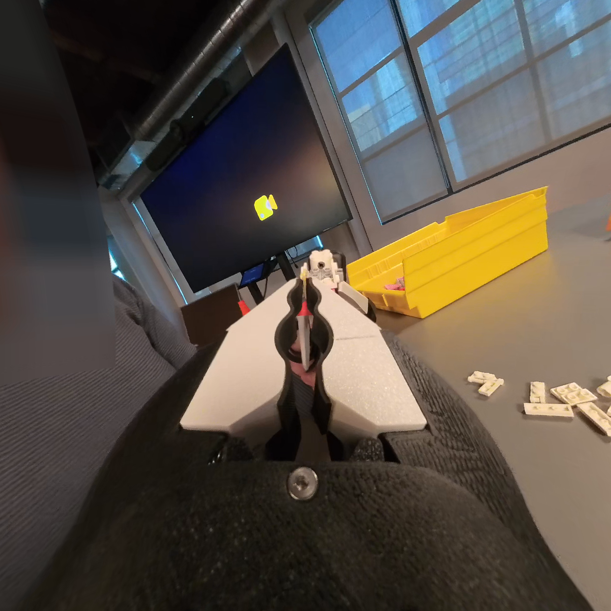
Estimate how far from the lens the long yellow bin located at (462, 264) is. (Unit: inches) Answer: 15.5 inches.
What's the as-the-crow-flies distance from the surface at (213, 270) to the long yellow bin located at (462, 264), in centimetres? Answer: 209.3 centimetres.
